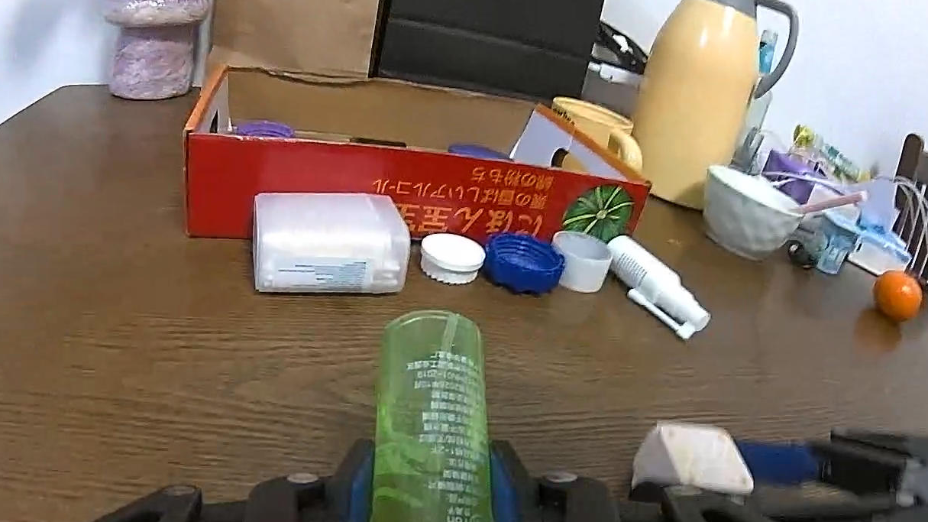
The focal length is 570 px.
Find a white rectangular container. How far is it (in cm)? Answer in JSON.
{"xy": [327, 241], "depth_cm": 29.7}
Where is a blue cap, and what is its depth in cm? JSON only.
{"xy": [523, 261], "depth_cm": 36.4}
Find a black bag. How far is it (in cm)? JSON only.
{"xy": [499, 3], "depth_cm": 59.0}
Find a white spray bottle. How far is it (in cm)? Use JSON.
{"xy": [655, 282], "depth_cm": 37.5}
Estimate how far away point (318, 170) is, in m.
0.33
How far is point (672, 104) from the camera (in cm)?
57.8
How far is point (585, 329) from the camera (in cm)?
34.3
